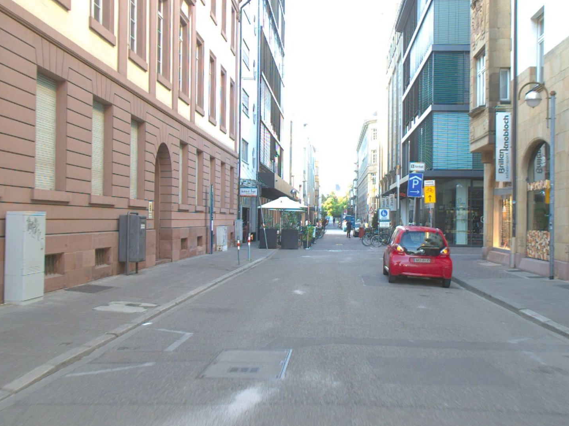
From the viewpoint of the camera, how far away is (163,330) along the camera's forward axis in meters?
9.40

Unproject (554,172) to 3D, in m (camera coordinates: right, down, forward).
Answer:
(6.93, -1.00, 16.08)

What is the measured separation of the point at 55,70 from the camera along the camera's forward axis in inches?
497

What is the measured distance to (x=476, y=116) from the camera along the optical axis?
893 inches

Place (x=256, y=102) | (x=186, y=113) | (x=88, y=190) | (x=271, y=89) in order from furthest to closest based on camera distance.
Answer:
(x=271, y=89)
(x=256, y=102)
(x=186, y=113)
(x=88, y=190)

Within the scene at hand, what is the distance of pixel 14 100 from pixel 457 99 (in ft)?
97.3

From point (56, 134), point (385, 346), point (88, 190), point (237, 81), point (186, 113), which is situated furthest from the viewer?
point (237, 81)

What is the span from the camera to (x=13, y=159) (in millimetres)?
10993

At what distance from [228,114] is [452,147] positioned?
42.4 ft

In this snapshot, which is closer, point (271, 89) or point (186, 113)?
point (186, 113)

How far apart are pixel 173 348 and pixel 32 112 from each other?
229 inches

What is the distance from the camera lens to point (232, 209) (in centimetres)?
3474

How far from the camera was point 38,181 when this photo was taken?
12289mm

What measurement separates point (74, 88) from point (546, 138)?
12280 millimetres

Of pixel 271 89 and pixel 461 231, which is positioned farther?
pixel 271 89

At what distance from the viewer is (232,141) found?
34.2 metres

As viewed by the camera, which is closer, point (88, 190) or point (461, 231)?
point (88, 190)

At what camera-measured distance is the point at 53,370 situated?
6.79 m

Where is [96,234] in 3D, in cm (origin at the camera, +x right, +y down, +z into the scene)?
(-430, 47, 1483)

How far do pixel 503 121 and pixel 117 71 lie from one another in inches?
479

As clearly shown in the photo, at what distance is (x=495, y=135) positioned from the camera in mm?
20861

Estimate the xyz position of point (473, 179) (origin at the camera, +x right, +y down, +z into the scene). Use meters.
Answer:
(10.91, -1.85, 36.25)

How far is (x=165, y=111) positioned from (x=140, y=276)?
595 centimetres
